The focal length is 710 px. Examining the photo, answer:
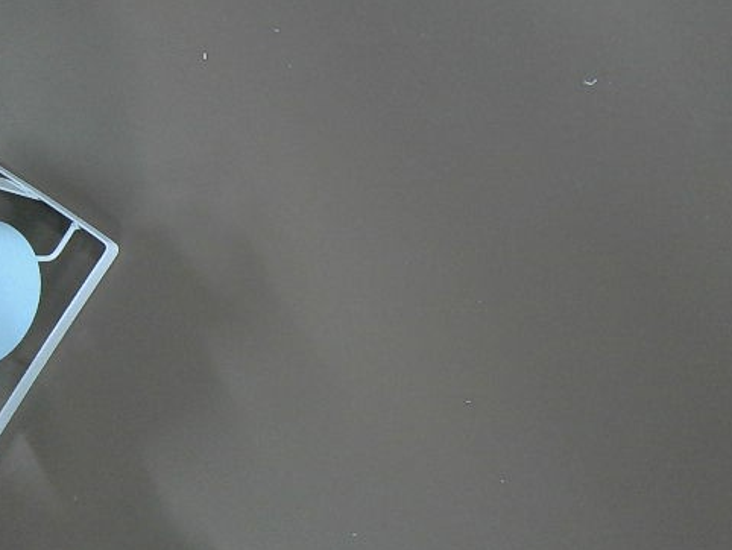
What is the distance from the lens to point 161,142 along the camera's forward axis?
43.4cm

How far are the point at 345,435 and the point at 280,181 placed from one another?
0.156m

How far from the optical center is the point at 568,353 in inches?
16.01

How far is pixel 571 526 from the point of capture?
1.318ft

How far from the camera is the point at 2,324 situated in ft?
1.113

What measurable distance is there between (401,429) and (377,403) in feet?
0.067

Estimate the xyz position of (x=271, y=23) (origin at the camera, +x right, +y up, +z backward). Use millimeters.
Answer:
(-58, 154, -432)

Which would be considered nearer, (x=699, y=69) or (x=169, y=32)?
(x=699, y=69)

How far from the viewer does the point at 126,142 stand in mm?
436

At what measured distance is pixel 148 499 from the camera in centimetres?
42.4

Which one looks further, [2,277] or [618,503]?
[618,503]

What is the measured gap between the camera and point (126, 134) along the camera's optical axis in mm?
436

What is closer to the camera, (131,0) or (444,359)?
(444,359)

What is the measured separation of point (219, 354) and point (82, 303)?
90 mm

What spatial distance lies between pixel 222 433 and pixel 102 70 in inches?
9.25

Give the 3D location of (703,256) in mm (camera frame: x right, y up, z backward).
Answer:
(194, 11, -403)

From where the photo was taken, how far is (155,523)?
0.422 m

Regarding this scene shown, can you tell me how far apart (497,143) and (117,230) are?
0.235 m

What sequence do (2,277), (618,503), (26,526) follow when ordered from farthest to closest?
(26,526)
(618,503)
(2,277)

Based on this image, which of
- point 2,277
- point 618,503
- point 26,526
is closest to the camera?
point 2,277

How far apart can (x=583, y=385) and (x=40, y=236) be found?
338mm

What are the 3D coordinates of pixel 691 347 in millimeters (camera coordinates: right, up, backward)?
(186, -41, -401)

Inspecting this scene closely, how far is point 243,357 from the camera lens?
423mm
